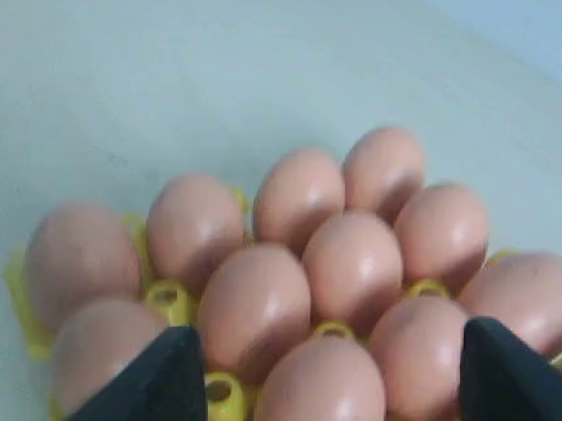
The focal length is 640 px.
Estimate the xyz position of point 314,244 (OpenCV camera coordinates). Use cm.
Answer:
(1.3, 1.3, 25.1)

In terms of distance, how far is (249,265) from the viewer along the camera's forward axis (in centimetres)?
22.9

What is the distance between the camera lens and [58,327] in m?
0.239

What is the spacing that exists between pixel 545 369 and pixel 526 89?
455mm

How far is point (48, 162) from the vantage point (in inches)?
15.25

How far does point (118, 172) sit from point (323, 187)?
15.8cm

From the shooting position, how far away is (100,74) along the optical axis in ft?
1.524

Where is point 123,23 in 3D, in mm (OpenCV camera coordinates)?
(-127, -152, 524)

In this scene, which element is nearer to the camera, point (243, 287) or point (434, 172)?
point (243, 287)

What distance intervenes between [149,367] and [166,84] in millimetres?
384

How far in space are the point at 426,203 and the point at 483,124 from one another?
21.7 cm

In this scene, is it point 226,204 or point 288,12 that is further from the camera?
point 288,12

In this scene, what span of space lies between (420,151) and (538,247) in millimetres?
111

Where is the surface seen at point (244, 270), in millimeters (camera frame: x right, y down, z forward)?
(-13, 21, 229)

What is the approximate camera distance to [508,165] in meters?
0.421

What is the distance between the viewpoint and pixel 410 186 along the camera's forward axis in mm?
295

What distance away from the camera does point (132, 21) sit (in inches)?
20.86

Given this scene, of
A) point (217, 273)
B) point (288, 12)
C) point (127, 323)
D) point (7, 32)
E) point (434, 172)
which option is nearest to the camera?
point (127, 323)

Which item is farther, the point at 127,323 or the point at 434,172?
the point at 434,172

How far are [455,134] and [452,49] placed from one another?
0.433ft

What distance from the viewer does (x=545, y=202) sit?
1.296 ft

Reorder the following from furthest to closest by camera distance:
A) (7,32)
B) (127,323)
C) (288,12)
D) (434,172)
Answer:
(288,12), (7,32), (434,172), (127,323)

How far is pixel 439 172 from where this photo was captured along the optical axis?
0.410 m
